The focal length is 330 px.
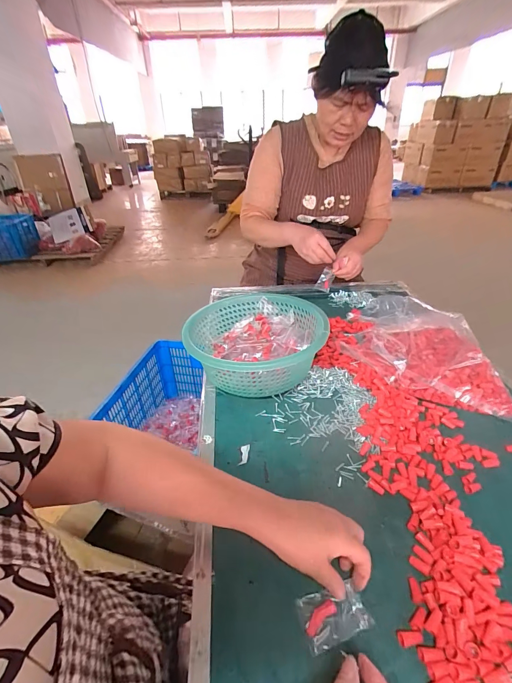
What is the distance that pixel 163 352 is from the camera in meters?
1.654

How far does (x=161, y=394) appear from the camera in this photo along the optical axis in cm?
174.6

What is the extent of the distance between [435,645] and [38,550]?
367mm

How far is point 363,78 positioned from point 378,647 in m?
1.024

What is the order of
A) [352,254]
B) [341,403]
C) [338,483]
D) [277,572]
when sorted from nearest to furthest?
[277,572], [338,483], [341,403], [352,254]

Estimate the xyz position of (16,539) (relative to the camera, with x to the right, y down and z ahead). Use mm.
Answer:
(-158, 131, 218)

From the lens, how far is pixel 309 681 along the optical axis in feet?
1.008

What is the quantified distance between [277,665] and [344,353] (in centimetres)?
52.7

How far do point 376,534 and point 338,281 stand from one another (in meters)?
0.820

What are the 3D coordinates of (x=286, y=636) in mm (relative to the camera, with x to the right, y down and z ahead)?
(31, 298, 335)

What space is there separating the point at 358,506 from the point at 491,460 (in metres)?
0.228

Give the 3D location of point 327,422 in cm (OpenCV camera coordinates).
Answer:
(12.4, 14.1, 57.8)

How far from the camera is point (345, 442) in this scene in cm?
54.0

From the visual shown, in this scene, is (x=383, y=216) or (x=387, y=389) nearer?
(x=387, y=389)

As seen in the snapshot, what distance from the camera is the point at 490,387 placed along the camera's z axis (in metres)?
0.592

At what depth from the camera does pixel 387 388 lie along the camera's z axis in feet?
2.028

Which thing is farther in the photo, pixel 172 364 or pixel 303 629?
pixel 172 364

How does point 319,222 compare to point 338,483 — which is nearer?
point 338,483

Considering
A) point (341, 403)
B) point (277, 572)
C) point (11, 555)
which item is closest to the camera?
point (11, 555)

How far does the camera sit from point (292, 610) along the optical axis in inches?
13.79

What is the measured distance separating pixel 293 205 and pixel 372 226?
0.275 metres

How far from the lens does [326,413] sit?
59.4 centimetres

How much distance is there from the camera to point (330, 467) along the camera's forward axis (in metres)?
0.500
